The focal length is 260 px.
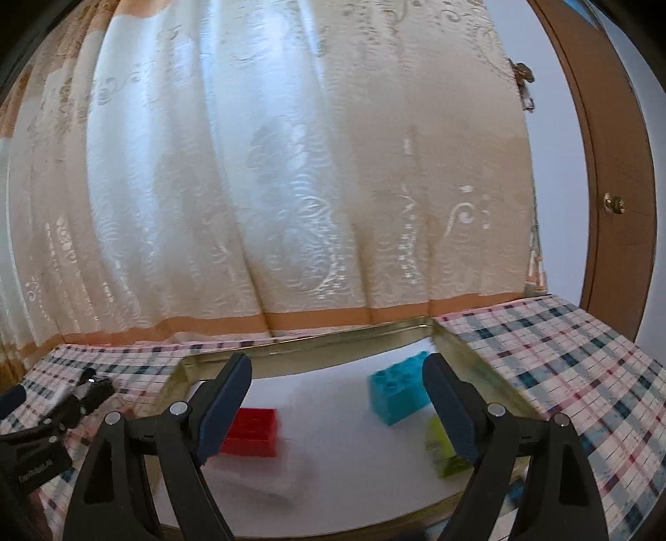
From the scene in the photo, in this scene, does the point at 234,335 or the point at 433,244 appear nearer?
the point at 433,244

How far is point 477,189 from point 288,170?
25.6 cm

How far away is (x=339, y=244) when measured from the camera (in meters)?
0.330

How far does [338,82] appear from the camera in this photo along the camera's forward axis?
0.261 m

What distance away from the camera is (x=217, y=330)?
0.372 metres

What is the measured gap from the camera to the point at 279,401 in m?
0.233

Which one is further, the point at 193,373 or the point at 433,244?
the point at 433,244

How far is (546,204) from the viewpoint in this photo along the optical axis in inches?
14.68

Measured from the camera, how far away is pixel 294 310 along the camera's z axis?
1.226 ft

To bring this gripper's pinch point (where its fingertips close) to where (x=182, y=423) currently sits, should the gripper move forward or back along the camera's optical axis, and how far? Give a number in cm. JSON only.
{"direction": "back", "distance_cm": 6.9}

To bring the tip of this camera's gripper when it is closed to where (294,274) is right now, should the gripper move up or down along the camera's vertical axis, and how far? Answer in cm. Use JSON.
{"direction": "up", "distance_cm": 5.4}

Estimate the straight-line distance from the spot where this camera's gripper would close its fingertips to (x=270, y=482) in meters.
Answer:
0.121

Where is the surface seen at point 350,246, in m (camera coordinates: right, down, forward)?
(0.019, -0.053, 0.334)

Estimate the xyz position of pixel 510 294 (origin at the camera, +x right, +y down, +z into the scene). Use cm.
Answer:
(31.0, 1.3, 37.7)

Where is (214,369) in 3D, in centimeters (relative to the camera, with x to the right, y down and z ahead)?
(-13.6, 9.2, 25.2)

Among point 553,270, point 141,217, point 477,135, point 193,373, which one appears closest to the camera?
point 193,373

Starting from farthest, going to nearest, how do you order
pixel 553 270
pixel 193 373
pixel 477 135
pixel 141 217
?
pixel 553 270, pixel 141 217, pixel 477 135, pixel 193 373

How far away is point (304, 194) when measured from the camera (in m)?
0.301

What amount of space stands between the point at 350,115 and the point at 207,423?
346 mm

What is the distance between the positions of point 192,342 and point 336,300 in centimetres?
24.4

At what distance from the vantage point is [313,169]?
0.288 meters

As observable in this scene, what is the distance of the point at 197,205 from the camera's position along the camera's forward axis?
0.288 m

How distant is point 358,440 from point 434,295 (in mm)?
253

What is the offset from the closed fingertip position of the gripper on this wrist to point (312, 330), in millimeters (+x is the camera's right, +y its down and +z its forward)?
(-36, 28, 247)

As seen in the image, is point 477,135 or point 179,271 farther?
point 179,271

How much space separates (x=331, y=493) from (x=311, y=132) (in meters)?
0.360

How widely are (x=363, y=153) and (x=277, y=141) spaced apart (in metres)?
0.110
